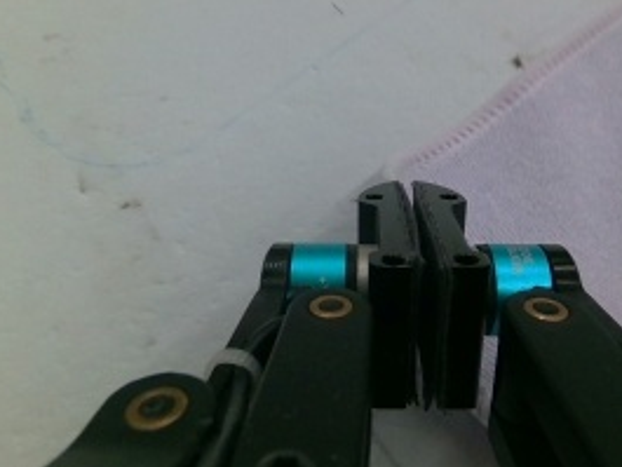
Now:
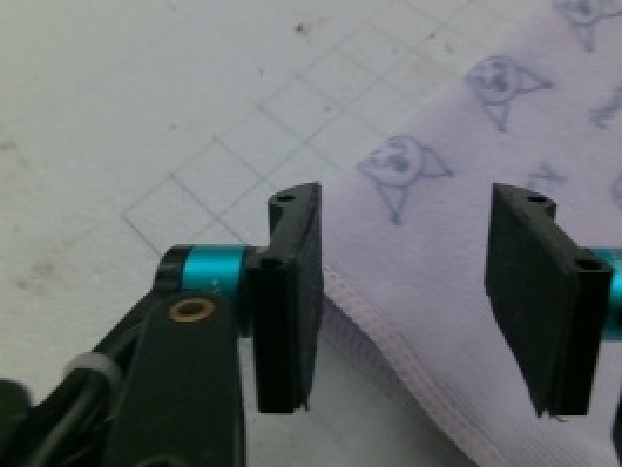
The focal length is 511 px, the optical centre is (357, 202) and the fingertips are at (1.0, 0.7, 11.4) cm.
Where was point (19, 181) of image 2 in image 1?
[149, 264]
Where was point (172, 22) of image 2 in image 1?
[341, 33]
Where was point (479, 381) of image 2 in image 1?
out of view
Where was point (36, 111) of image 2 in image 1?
[166, 153]
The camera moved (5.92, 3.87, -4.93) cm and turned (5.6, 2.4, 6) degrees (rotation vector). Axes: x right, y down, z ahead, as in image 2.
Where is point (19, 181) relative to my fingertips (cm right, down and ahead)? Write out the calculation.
Same point in image 1: (149, 264)
Lens distortion: small
Corrected for the turn = (149, 264) rotated by (-5.6, -2.4, -6) degrees = (130, 341)
Disparity in y = 341 - 181 = 160 px
Pixels from centre = 341 - 202 = 139 px
Depth = (focal length * move down - pixels from centre * move ahead) / disparity = (511 * 3.87 - 139 * (-4.93)) / 160 = (1977.57 - (-685.27)) / 160 = 2662.84 / 160 = 16.6 cm
Right of the camera = (x - centre x) * depth / focal length = (19 - 357) * 16.6 / 511 = -11.0 cm
Down from the camera = (y - centre y) * depth / focal length = (181 - 202) * 16.6 / 511 = -0.7 cm
From the fingertips = (right, down, depth) - fingertips = (-11.0, -0.7, 16.6) - (1.0, 0.7, 11.4) = (-12.0, -1.4, 5.2) cm
If I closed now, would that point be between the fingertips? no
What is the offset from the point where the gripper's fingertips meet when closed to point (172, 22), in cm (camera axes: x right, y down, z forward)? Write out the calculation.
Same point in image 1: (341, 33)
Lens distortion: small
Corrected for the turn = (341, 33) rotated by (-5.6, -2.4, -6) degrees = (306, 90)
Disparity in x = 306 - 172 = 134 px
Pixels from centre = 306 - 357 = -51 px
Depth = (focal length * move right - pixels from centre * move ahead) / disparity = (511 * 5.92 - (-51) * (-4.93)) / 134 = (3025.12 - 251.43) / 134 = 2773.69 / 134 = 20.7 cm
Right of the camera = (x - centre x) * depth / focal length = (172 - 357) * 20.7 / 511 = -7.5 cm
Down from the camera = (y - centre y) * depth / focal length = (22 - 202) * 20.7 / 511 = -7.3 cm
From the fingertips = (right, down, depth) - fingertips = (-7.5, -7.3, 20.7) - (1.0, 0.7, 11.4) = (-8.5, -8.0, 9.3) cm
If I closed now, would that point be between the fingertips? no
